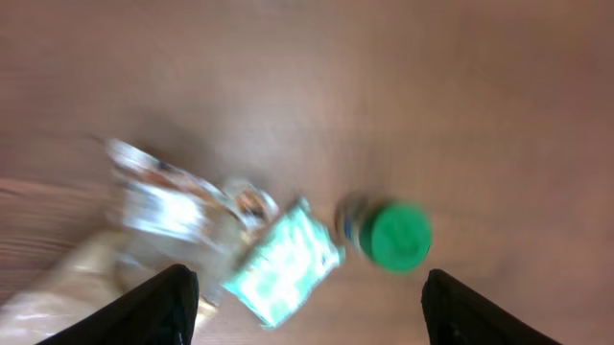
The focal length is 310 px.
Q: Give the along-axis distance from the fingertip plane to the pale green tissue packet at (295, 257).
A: 0.181 metres
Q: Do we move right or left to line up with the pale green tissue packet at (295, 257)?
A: Left
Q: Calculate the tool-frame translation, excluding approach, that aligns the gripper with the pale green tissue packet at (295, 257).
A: 0.013 metres to the left and 0.148 metres down
